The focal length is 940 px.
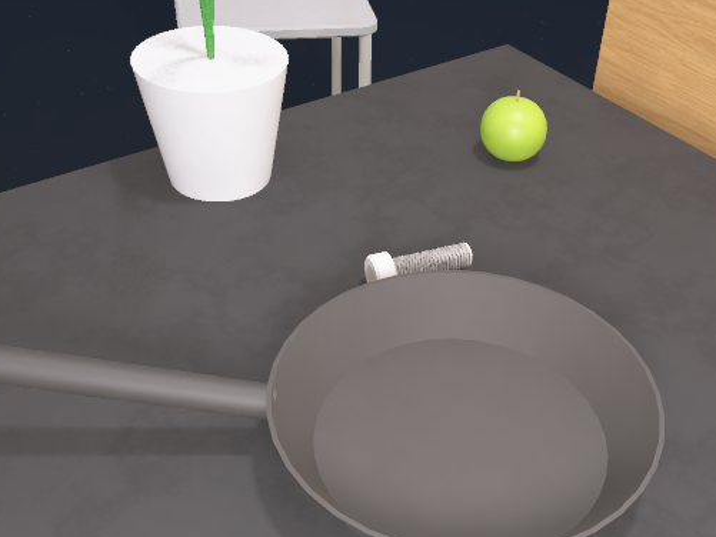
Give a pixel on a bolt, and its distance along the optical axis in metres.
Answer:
(418,262), 0.705 metres

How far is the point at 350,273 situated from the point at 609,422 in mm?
235

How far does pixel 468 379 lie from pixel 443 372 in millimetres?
17

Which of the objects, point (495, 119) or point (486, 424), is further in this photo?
point (495, 119)

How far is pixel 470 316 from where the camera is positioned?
661 millimetres

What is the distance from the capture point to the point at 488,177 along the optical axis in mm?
843

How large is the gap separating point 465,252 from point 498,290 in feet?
0.227

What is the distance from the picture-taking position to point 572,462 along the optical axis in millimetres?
574

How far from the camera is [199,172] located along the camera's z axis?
0.779 meters

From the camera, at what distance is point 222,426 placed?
23.73 inches

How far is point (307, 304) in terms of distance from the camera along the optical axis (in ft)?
2.290

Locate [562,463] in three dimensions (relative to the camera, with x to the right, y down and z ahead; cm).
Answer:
(12.7, 12.1, 57.3)

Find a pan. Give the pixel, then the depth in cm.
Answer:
(425, 413), 60.7 cm

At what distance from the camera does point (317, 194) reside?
0.814m

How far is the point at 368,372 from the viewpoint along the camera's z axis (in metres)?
0.637

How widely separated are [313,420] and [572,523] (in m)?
0.172

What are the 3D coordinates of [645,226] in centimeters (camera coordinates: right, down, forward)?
(24.6, -3.6, 78.7)
